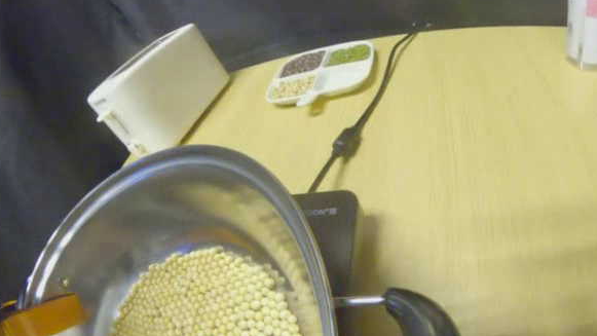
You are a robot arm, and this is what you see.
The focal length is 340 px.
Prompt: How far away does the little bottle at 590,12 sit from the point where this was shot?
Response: About 224 millimetres.

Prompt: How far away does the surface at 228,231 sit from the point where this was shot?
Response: About 210 millimetres.

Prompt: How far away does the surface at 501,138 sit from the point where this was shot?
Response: About 263 millimetres.

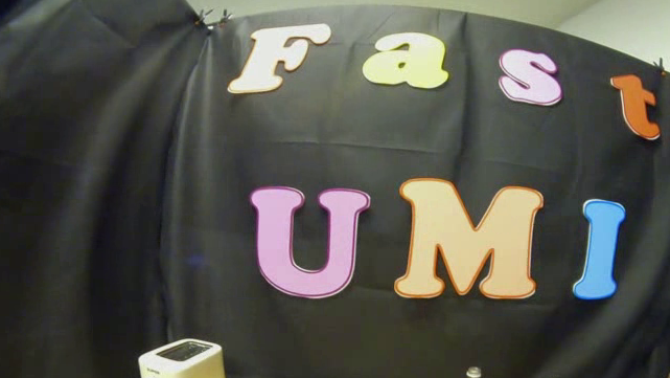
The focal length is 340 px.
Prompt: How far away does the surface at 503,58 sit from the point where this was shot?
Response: About 832 millimetres.

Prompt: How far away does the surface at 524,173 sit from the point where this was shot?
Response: About 719 millimetres.

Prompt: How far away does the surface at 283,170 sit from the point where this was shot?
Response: About 847 millimetres.

